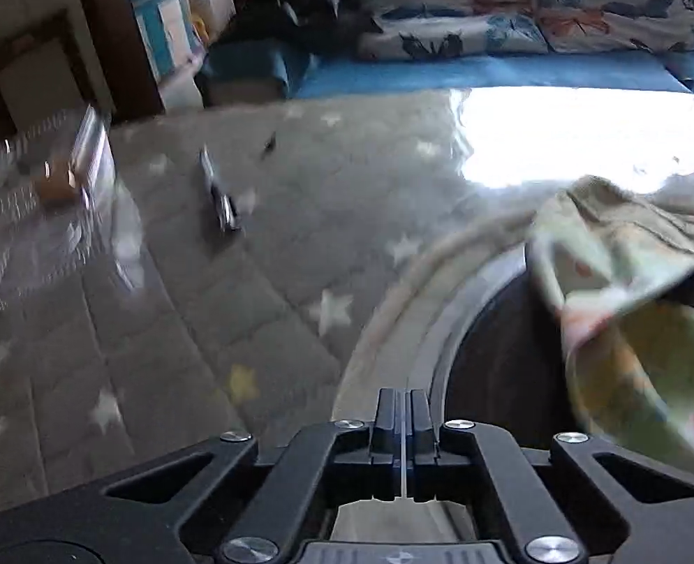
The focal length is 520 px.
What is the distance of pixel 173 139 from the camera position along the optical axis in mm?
479

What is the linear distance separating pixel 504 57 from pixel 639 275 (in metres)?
1.358

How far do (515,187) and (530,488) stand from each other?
272mm

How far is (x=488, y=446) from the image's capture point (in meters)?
0.092

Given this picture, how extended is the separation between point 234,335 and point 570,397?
6.49 inches

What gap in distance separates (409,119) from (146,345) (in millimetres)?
276

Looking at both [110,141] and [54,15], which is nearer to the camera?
[110,141]

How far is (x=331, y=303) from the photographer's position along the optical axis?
268 millimetres

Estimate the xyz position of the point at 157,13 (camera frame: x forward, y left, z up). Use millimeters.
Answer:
(2784, 1224, 1652)

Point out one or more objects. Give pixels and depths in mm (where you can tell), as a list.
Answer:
- clear plastic container (50, 176)
- sofa (539, 65): 1298 mm

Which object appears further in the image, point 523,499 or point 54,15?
point 54,15

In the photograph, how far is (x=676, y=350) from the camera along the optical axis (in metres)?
0.197

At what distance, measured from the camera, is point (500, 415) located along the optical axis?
0.203m

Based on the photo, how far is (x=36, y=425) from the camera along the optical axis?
0.782 ft

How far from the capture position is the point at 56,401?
0.817ft

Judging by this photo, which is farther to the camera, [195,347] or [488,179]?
[488,179]

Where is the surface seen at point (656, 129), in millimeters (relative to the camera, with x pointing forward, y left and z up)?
(348, -244, 123)

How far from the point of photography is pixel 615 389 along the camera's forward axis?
0.606 ft
